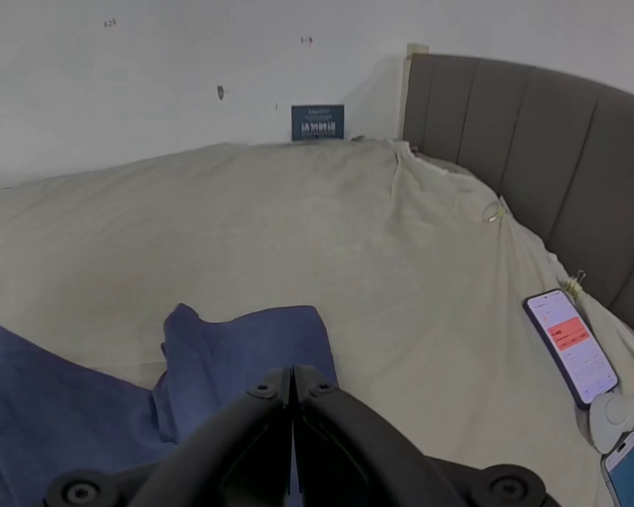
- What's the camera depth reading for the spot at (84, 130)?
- 73.3 cm.
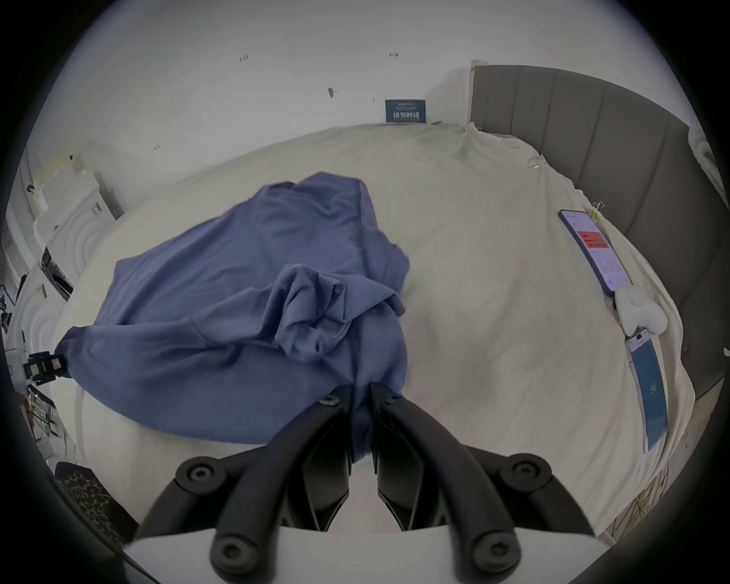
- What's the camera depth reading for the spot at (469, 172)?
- 31.4 cm.
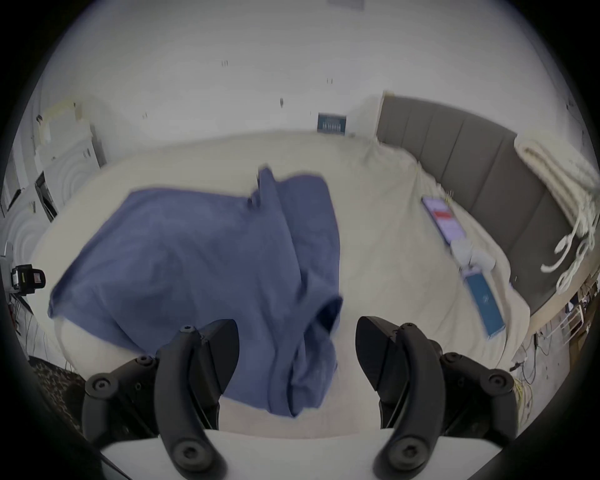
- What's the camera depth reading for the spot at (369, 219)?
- 33.7 cm.
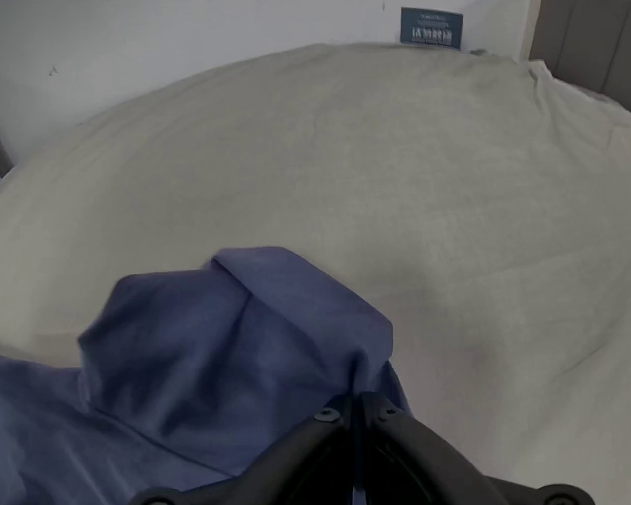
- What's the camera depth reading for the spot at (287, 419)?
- 11.6 cm.
